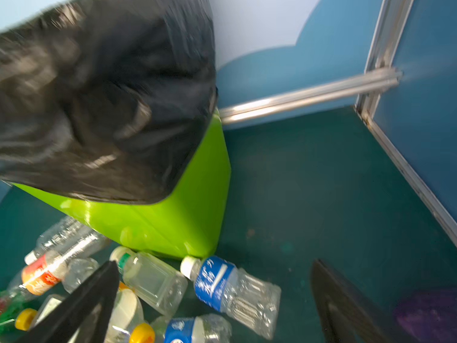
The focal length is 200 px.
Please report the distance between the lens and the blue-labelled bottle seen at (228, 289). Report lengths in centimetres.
About 29.4 centimetres
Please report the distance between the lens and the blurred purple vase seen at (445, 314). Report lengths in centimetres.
About 18.8 centimetres
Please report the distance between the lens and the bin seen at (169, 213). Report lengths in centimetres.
About 24.9 centimetres
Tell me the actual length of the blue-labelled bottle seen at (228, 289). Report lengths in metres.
About 0.162 metres
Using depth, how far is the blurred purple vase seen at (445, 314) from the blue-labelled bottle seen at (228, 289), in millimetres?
About 222 millimetres
